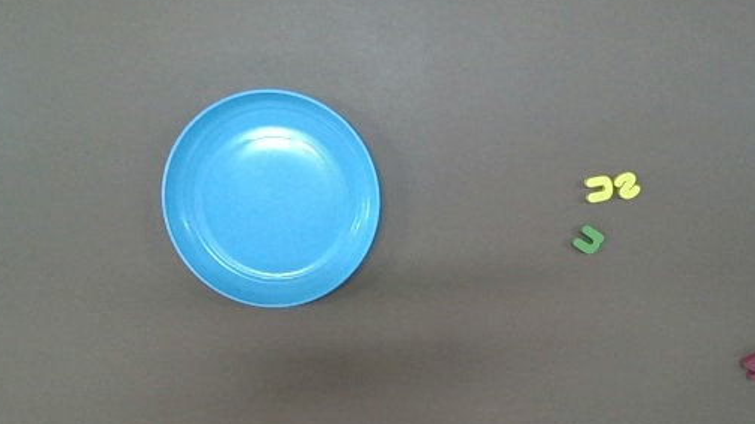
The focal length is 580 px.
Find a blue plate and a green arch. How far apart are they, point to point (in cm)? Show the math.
Blue plate: pixel (270, 200), depth: about 54.3 cm
Green arch: pixel (592, 238), depth: about 55.2 cm
Difference across the image: about 30.7 cm
Depth difference = 55.2 - 54.3 = 0.9 cm
Distance = sqrt(difference across the image^2 + depth difference^2) = sqrt(30.7^2 + 0.9^2) = 30.7 cm
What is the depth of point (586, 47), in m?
0.525
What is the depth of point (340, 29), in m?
0.522
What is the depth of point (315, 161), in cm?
53.7
